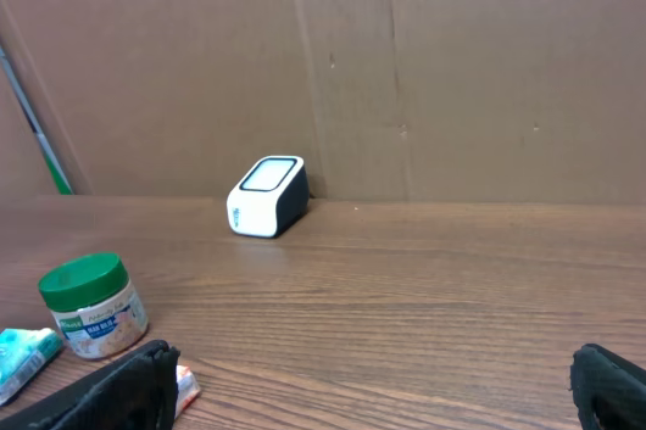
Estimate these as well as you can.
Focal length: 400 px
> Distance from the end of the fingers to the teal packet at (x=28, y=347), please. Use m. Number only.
0.438
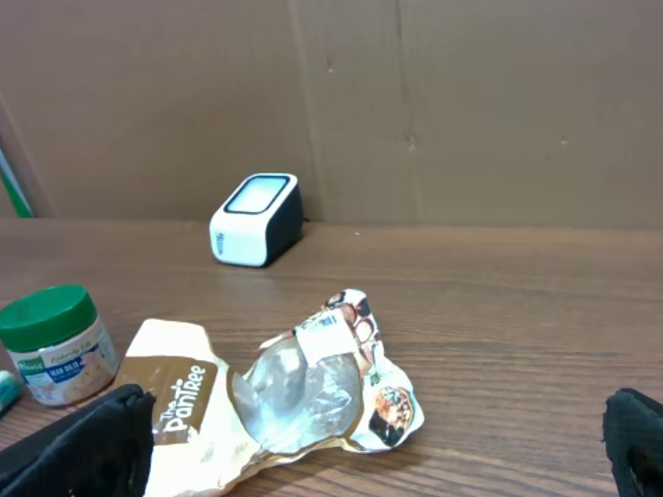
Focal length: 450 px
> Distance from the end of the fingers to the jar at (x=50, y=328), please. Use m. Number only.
0.371
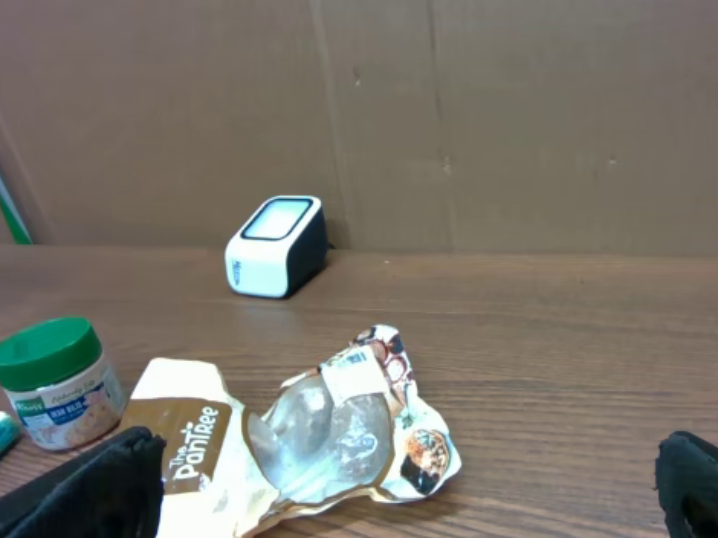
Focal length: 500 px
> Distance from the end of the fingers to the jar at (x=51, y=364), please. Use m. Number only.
0.370
